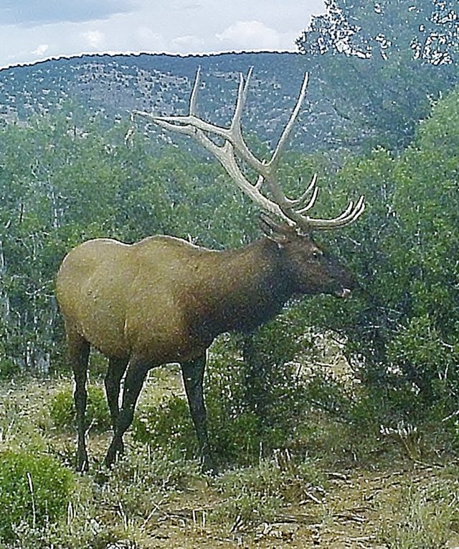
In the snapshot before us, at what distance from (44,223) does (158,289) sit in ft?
22.6

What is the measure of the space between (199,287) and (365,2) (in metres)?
13.0

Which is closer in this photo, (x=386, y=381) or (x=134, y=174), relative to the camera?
(x=386, y=381)

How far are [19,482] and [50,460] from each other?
1.23 feet

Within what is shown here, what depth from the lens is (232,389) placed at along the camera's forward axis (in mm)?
8516

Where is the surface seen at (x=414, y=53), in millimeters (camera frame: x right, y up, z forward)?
(3398, 4042, 17438)

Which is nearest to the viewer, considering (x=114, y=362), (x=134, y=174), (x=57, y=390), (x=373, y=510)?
(x=373, y=510)

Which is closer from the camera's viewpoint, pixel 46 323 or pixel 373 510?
pixel 373 510

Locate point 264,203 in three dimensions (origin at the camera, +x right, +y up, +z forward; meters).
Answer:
(0.26, 0.54, 7.23)

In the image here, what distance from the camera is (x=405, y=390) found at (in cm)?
806

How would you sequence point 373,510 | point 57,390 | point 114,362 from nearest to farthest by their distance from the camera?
point 373,510
point 114,362
point 57,390

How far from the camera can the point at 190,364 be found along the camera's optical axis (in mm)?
7750

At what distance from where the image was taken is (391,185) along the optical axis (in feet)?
26.6

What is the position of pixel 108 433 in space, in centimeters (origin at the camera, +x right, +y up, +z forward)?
(-120, -157, 943)

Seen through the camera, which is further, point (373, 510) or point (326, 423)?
point (326, 423)

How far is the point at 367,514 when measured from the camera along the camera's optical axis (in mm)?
6809

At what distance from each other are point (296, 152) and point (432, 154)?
4508mm

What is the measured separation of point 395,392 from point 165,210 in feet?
20.1

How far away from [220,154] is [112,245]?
1274 mm

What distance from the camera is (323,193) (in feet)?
27.9

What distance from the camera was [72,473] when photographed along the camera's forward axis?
708cm

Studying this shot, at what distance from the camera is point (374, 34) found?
1861 cm

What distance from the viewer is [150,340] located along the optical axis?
7.21 metres
